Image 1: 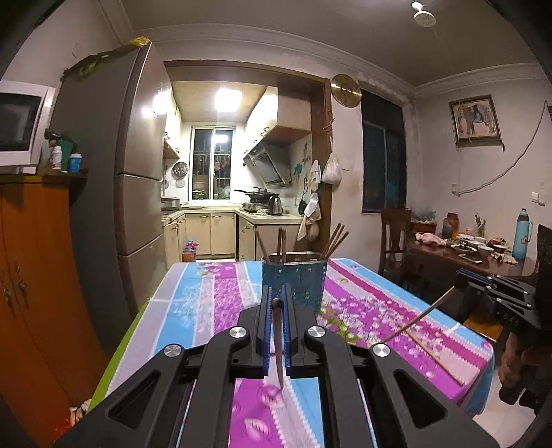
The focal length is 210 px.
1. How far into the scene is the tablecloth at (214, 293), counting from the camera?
About 0.58 meters.
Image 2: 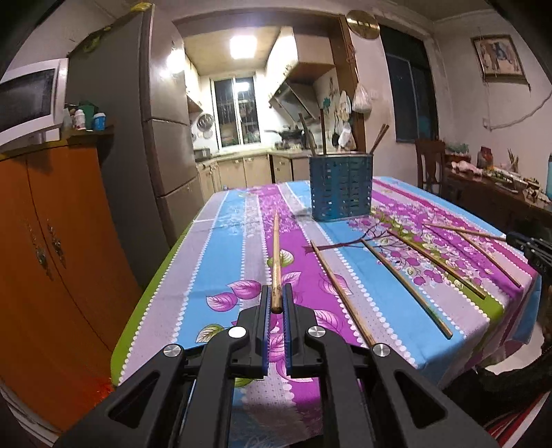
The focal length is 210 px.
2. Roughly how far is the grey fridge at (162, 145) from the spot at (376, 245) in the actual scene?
About 0.92 meters.
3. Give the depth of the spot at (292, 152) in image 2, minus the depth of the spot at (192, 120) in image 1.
-1.26 meters.
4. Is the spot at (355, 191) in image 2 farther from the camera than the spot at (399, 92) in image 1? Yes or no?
No.
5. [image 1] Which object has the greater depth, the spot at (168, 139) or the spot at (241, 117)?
The spot at (241, 117).
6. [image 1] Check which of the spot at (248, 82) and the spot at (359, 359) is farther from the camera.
The spot at (248, 82).
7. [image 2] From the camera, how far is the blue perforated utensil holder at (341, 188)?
About 0.42 meters.
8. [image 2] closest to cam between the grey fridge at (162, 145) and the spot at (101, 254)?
The spot at (101, 254).
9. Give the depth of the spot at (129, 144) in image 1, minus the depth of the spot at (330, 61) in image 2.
-0.73 meters.
